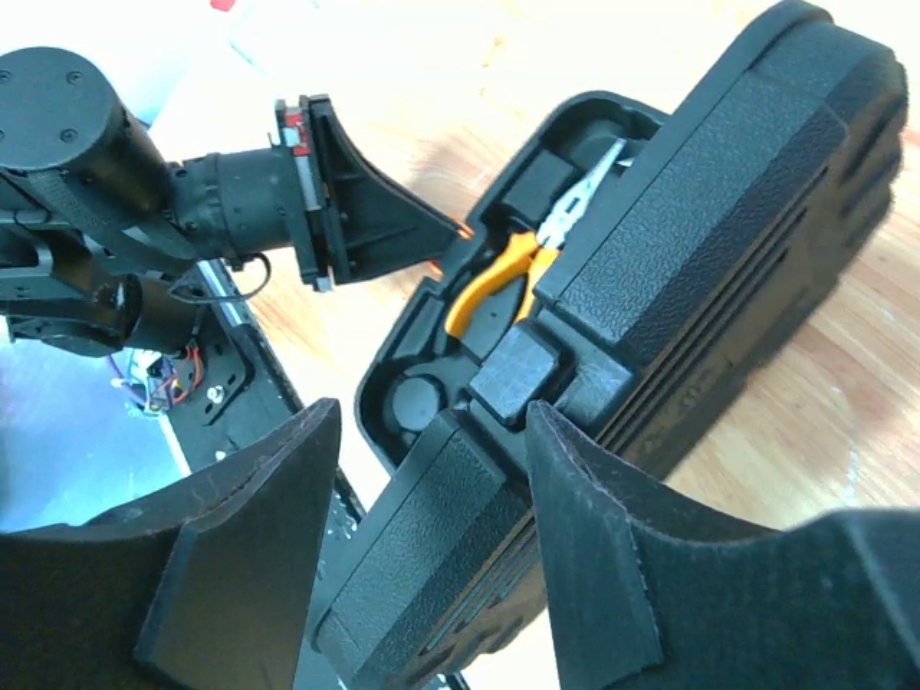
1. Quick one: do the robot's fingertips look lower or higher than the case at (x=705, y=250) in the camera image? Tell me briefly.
The robot's fingertips are lower in the camera image.
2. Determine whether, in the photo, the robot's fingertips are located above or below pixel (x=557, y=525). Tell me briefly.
The robot's fingertips appear above pixel (x=557, y=525) in the photo.
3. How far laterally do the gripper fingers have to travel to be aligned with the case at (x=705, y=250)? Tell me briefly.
0.072 metres to the right, approximately.
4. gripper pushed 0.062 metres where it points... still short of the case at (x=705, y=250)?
no
